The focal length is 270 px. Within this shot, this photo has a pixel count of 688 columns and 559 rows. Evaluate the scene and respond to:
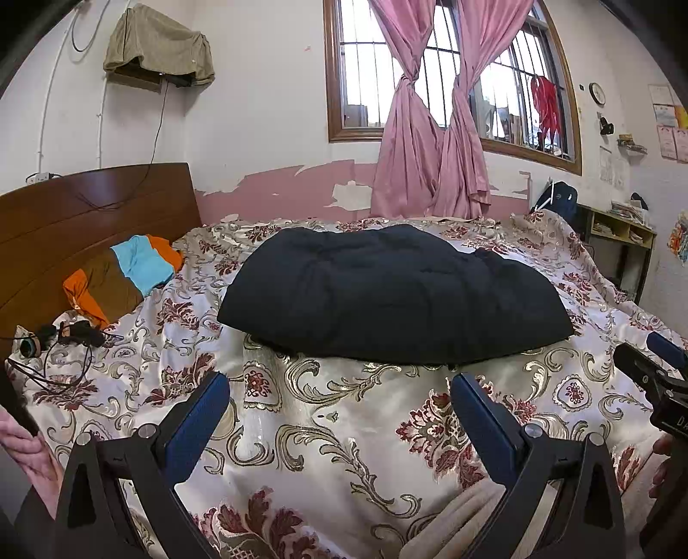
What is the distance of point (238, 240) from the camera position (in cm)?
112.9

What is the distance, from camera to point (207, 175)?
5.000 ft

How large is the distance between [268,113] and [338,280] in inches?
62.31

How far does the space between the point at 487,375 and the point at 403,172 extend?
129.3 centimetres

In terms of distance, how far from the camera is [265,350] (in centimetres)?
29.9

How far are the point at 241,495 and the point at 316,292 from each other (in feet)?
0.732

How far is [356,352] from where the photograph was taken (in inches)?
11.79

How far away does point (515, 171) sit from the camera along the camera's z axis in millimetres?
1195

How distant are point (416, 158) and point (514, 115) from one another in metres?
0.793

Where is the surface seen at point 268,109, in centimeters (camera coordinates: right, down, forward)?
(-44.4, -118.8, 130.5)

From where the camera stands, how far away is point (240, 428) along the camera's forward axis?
0.220 m

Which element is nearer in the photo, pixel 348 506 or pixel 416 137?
pixel 348 506

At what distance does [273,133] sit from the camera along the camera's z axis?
1.368 metres

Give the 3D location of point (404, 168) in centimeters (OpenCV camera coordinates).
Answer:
(35.8, -72.1, 130.0)

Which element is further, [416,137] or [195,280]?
[416,137]

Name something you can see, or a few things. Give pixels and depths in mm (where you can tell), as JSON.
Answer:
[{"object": "brown wooden headboard", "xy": [86, 214]}, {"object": "floral satin bedspread", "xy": [344, 430], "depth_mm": 246}]

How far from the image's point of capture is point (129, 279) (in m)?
0.652

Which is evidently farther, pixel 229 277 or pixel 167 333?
pixel 229 277
